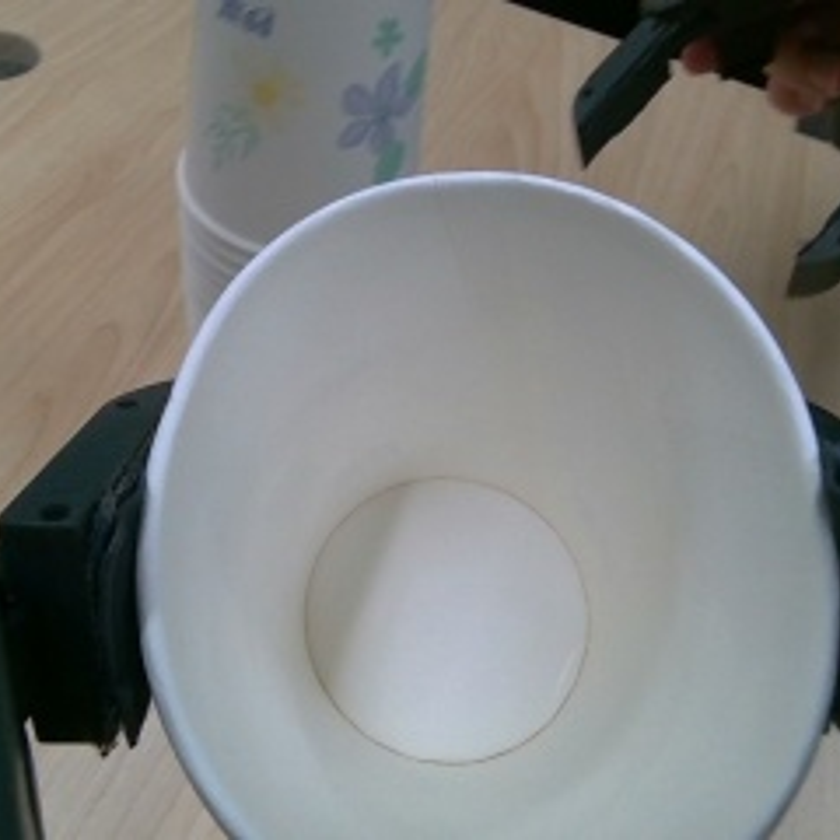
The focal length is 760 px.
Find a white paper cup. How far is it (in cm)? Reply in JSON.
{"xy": [491, 572], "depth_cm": 13.0}
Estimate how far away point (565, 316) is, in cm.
9.6
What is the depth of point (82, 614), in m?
0.069
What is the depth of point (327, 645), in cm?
12.4
